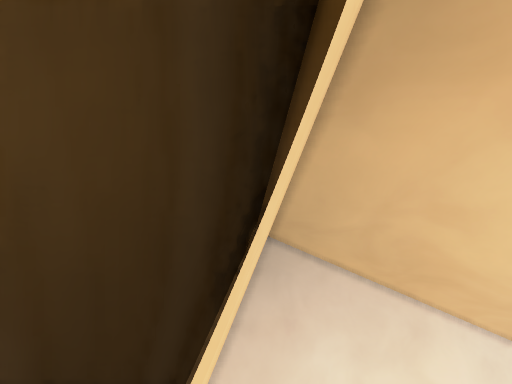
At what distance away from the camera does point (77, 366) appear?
147 mm

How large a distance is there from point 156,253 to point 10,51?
0.528 feet

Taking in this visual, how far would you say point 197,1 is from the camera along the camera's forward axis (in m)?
0.122

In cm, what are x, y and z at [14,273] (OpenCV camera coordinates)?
(-8.9, 3.0, 8.5)

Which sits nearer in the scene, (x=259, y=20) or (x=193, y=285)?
(x=259, y=20)

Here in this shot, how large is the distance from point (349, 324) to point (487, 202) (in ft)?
2.614

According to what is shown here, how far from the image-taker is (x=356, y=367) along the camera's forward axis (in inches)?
40.00

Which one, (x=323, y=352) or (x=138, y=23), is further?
(x=323, y=352)

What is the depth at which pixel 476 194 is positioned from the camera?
629 mm

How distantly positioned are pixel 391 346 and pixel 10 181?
1.433 metres

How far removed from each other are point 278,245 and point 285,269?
0.444 feet

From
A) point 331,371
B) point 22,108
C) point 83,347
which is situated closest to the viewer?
point 22,108

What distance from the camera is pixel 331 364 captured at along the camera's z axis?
3.318 feet

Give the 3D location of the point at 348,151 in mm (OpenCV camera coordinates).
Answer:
(275, -120, 682)

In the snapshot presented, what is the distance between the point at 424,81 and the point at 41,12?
2.016 ft

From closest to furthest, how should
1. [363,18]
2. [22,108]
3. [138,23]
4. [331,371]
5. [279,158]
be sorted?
[22,108] < [138,23] < [363,18] < [279,158] < [331,371]

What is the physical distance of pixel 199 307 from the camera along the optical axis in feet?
1.680

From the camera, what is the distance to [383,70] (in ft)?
1.621

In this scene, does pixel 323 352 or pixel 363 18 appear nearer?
pixel 363 18

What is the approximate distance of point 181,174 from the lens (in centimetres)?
18.1

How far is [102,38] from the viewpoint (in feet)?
0.270

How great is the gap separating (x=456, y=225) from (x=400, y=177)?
0.268 metres

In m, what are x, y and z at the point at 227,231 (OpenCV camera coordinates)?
(-0.059, 0.082, 0.476)
